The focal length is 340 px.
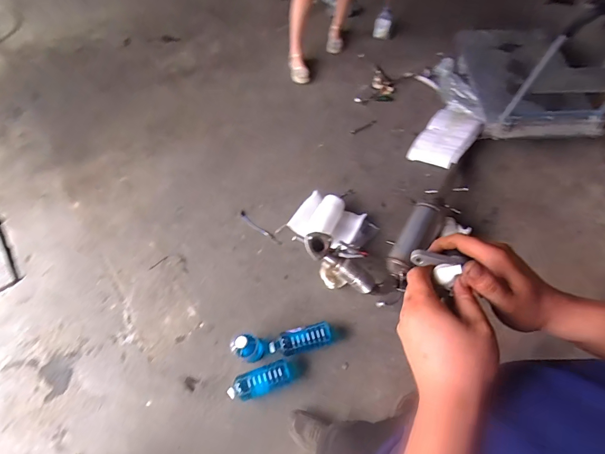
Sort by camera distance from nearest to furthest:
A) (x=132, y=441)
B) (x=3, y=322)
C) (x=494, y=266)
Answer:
(x=494, y=266) < (x=132, y=441) < (x=3, y=322)

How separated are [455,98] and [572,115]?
25.12 inches

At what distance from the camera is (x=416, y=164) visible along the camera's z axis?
185.6 cm

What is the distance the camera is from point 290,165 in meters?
1.750

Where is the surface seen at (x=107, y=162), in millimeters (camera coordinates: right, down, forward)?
(-1061, -349, 1875)

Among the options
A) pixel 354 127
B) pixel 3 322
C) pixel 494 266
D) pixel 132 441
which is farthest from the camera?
pixel 354 127

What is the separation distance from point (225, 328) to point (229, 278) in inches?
8.03

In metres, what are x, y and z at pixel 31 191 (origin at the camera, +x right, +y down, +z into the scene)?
(-1.518, -0.197, 1.935)

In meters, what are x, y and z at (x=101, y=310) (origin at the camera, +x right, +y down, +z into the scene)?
(-0.859, 0.358, 1.474)

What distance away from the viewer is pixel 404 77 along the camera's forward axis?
2.368 metres

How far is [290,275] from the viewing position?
149.0 cm

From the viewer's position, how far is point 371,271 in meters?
1.487

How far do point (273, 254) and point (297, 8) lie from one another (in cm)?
162.9

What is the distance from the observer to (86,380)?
1.355m

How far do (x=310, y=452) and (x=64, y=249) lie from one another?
137.8 cm

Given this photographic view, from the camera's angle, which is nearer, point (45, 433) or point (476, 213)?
point (45, 433)

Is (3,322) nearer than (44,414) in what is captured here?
No

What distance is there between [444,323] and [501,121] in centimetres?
185.1

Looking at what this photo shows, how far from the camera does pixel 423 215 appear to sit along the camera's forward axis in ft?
4.865

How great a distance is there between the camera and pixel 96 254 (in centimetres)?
159.9

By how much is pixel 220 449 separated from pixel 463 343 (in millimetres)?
1251

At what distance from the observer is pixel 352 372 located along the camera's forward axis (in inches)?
52.71

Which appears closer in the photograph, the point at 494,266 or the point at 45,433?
the point at 494,266
